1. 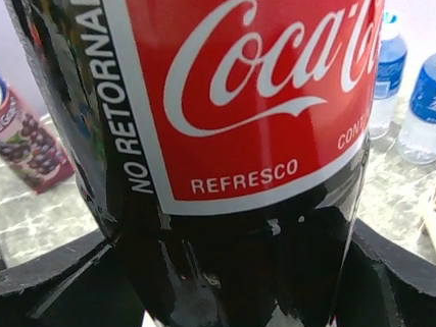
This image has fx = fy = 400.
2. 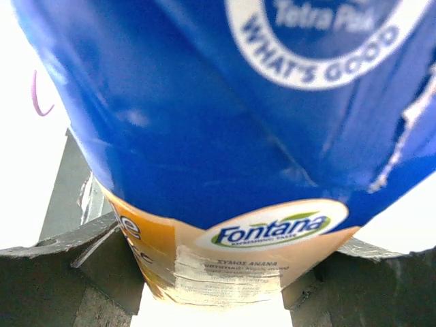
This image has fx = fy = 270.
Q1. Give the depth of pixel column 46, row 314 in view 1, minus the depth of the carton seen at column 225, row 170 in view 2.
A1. 2.4 cm

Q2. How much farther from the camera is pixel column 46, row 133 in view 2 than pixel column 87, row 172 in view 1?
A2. 38.7 cm

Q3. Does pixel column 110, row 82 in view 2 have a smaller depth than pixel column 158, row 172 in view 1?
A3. yes

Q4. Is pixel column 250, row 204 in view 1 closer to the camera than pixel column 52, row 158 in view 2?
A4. yes

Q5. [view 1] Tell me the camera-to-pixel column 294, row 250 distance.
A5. 7.8 cm

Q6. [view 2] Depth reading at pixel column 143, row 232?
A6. 6.6 cm

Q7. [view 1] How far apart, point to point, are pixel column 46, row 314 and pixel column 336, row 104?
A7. 6.3 cm

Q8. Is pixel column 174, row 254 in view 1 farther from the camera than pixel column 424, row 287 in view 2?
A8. yes

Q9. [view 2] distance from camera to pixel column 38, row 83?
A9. 50.3 cm

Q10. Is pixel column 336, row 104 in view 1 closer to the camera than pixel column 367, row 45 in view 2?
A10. no

